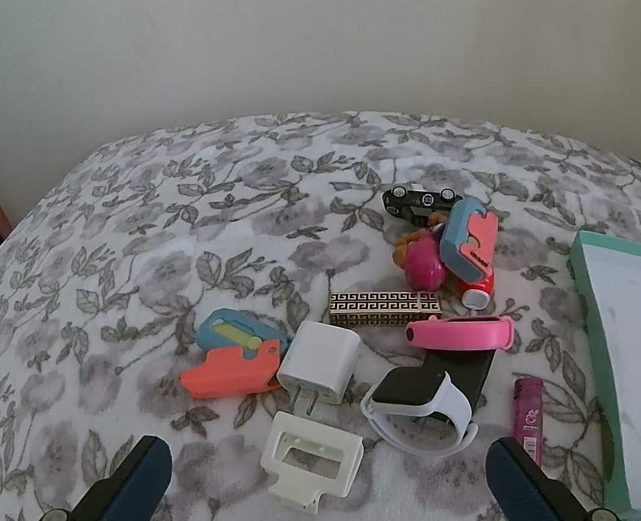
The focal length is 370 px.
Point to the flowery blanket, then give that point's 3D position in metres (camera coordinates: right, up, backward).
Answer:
(146, 231), at (-0.203, 0.040, -0.407)

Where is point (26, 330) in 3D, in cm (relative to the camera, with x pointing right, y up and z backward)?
(-34.0, -6.0, -32.7)

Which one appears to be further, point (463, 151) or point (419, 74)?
point (419, 74)

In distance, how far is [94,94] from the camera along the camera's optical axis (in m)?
0.686

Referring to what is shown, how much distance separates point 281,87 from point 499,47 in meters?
0.359

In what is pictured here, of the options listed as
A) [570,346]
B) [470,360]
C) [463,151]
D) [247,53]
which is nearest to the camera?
[470,360]

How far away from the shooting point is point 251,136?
21.59 inches

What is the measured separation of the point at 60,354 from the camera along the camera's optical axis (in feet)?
0.951

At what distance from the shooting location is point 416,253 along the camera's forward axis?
26.5 cm

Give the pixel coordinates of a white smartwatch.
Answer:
(419, 407)

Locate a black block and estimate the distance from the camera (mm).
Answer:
[467,377], 195 mm

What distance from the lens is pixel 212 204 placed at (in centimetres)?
42.2

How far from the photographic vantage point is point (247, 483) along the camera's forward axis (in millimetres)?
191

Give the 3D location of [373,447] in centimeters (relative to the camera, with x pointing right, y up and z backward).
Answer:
(3.2, -10.9, -19.9)

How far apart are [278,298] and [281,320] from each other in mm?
23

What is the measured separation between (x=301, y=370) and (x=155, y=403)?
0.118 metres

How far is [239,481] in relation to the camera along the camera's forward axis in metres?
0.192

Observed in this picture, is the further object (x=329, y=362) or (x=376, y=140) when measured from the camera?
(x=376, y=140)

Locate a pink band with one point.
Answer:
[458,334]

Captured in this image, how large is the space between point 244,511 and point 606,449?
22.9 cm

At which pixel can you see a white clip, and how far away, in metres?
[313, 459], 0.198 metres

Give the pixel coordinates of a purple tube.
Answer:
[527, 413]

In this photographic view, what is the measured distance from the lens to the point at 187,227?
1.300ft
